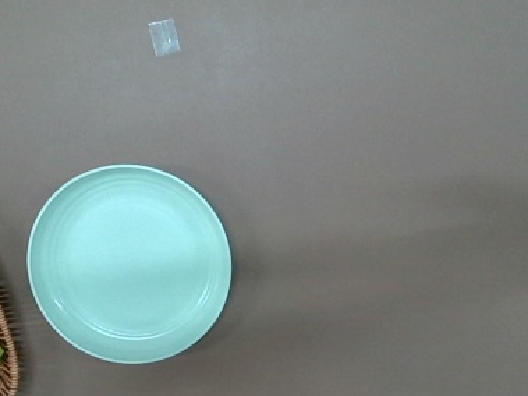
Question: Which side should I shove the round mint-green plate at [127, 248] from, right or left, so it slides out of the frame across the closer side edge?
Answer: right

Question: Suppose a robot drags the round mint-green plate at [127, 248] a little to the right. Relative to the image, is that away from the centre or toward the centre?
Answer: toward the centre

